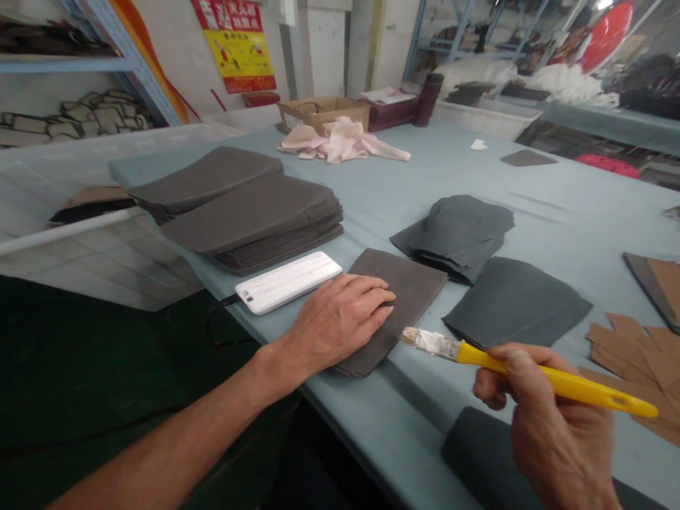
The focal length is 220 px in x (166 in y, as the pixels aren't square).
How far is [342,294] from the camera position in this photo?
242 mm

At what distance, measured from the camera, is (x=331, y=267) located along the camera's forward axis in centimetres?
35.5

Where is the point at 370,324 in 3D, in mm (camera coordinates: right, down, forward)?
(34, 102, 244)

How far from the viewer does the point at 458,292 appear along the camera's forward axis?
1.162 feet

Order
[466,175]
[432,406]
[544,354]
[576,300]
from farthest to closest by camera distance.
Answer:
[466,175] > [576,300] > [432,406] > [544,354]

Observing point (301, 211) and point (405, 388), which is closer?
point (405, 388)

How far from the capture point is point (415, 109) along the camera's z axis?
2.998 ft

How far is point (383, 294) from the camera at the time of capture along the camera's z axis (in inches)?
9.96

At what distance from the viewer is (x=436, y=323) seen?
1.022ft

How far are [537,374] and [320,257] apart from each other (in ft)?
0.99

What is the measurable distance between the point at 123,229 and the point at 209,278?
0.61 meters

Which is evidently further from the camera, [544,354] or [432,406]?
[432,406]

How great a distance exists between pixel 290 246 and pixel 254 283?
94 millimetres

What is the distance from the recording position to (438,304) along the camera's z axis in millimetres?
332

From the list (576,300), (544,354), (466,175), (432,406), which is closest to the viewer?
(544,354)

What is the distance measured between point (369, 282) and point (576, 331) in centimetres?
33.8

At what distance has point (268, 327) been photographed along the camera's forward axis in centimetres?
31.4

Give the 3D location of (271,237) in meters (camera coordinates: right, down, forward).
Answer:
(-0.094, -0.032, 0.322)

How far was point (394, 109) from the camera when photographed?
890 mm

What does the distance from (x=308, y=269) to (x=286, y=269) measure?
33mm

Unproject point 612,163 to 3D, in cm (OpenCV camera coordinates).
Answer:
(176.9, -79.0, 131.5)

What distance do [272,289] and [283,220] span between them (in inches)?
4.97
